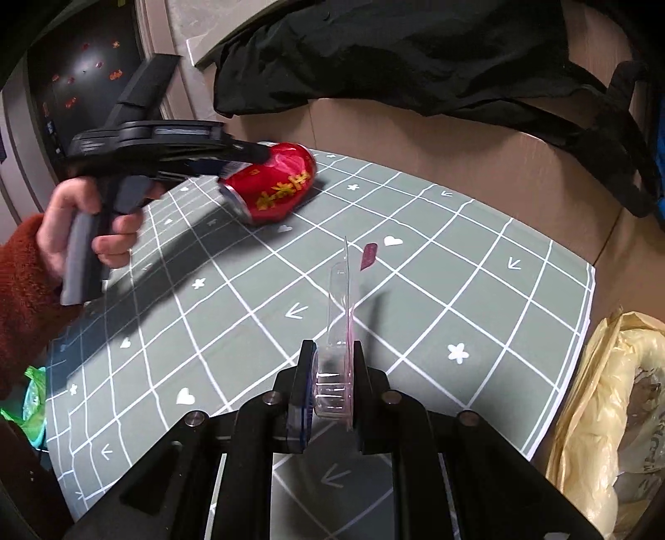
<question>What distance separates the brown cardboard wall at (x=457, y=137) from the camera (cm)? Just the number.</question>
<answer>21</answer>
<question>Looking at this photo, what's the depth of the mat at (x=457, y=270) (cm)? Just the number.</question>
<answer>18</answer>
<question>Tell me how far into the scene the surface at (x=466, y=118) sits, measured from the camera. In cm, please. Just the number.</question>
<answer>18</answer>
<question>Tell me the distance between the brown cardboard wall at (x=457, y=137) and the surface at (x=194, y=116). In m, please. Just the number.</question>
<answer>0.77</answer>
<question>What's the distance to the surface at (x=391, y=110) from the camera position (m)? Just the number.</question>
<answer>0.25</answer>
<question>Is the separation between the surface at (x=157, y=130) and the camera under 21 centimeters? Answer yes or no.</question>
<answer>Yes</answer>
